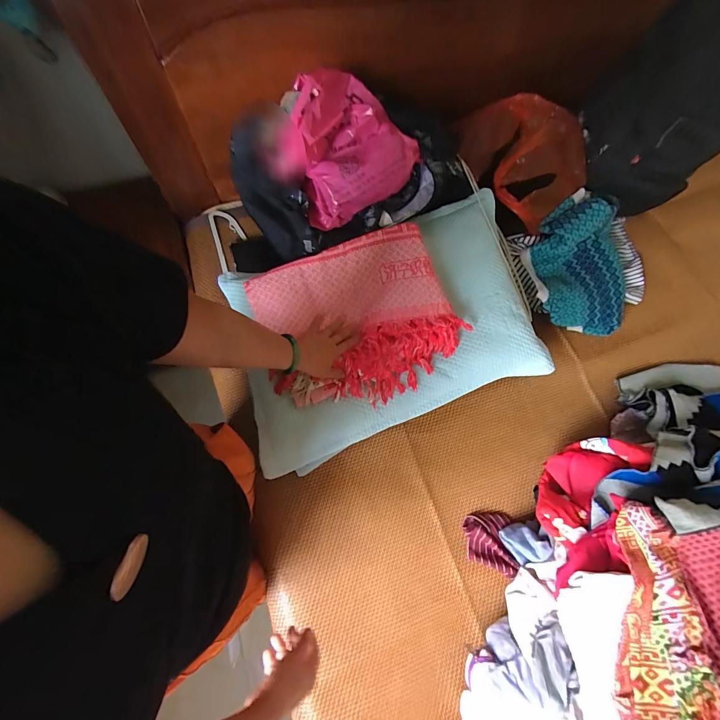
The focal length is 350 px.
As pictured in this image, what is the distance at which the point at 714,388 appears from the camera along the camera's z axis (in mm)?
934

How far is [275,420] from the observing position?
0.731m

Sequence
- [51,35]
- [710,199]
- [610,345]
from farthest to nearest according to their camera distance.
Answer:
[710,199] → [610,345] → [51,35]

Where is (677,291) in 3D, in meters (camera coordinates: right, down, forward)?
(1.001, -0.217, 1.118)

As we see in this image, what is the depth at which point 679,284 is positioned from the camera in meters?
1.136

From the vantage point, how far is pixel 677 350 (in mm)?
1015

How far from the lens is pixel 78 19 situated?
0.710 metres

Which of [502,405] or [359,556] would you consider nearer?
[359,556]

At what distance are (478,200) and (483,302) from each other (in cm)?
28.4

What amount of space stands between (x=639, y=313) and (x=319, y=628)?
116.7 cm

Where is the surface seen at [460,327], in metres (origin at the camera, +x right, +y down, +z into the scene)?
(0.219, -0.070, 0.771)

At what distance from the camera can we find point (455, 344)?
0.763 m

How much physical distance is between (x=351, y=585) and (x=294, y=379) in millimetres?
466

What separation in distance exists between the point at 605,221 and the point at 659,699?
965 millimetres

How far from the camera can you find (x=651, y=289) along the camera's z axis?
3.530 ft

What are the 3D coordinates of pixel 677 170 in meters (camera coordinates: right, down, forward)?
(0.849, -0.506, 0.948)

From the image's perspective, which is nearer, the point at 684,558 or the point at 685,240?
the point at 684,558

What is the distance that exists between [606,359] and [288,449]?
0.885 m

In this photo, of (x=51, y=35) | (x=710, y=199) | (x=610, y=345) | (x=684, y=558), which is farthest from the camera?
(x=710, y=199)

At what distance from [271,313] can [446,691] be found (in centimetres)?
86.3

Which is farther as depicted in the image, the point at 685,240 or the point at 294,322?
the point at 685,240

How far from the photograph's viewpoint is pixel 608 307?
94.7 cm

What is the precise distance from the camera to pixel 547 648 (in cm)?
66.3
